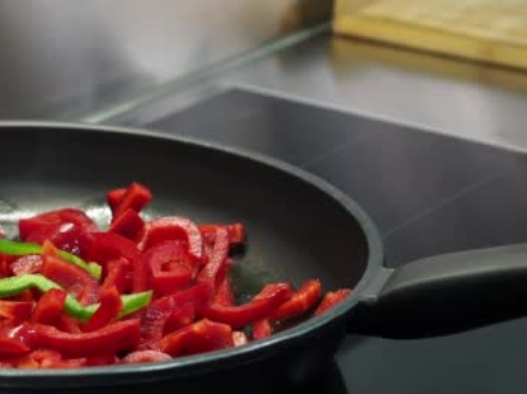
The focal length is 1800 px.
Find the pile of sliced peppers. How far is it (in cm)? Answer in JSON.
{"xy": [33, 287], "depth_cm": 74.7}
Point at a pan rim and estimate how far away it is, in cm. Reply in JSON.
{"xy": [5, 373], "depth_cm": 62.5}
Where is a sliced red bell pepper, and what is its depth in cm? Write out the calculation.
Position in the image: (85, 340)
Edge pixels: (24, 340), (139, 337)
Size in the image = √((139 − 24)² + (340 − 337)²) = 115 px
Real size ≈ 4.5 cm
Distance from the camera = focal length × real size ÷ size in the image = 1800 × 4.5 ÷ 115 = 70.4 cm
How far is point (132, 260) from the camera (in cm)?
77.8
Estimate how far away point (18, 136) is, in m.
0.882
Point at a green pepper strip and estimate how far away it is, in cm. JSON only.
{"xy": [70, 301], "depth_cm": 71.8}
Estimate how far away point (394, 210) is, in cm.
92.4
